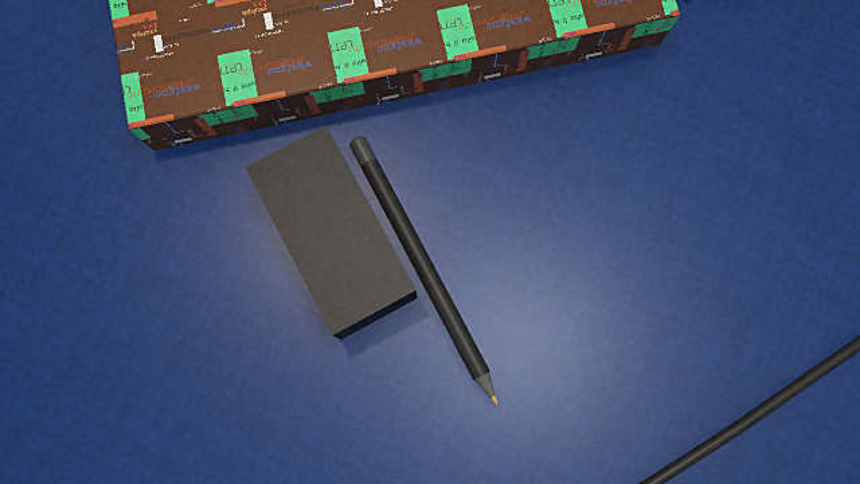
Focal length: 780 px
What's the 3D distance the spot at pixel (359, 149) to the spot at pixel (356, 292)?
7 centimetres.

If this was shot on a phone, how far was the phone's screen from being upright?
79 degrees.

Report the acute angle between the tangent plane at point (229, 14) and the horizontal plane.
0 degrees.

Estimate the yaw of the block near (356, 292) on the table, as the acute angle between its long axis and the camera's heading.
28 degrees.

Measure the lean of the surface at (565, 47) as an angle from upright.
0 degrees.

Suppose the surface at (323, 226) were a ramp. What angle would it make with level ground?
0 degrees.

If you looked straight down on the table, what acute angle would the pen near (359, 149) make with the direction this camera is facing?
27 degrees.

